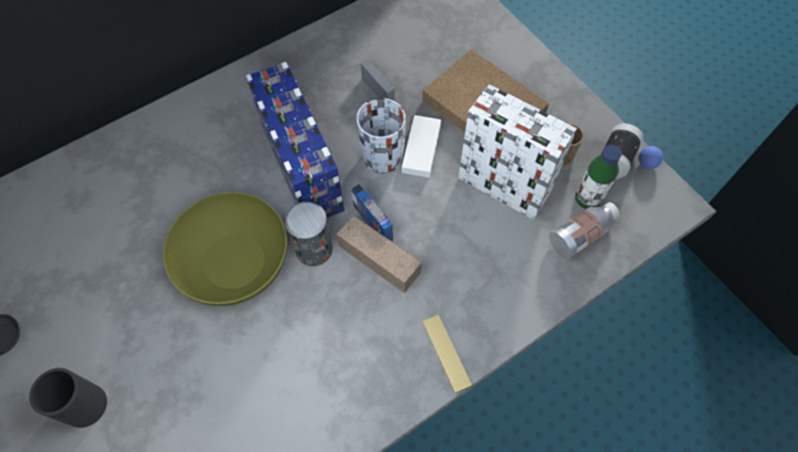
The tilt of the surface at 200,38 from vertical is 0°.
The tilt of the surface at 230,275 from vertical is 90°.
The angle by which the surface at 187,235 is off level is 51°.
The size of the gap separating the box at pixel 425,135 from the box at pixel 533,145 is 5.3 cm.
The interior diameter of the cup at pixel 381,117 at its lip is 8.0 cm.
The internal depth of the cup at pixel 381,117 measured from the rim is 12.3 cm.
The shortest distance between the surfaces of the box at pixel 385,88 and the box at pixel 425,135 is 5.8 cm.
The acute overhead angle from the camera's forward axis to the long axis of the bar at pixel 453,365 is 23°.
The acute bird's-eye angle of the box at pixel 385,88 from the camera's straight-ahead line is 35°.
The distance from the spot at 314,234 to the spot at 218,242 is 22.4 cm.
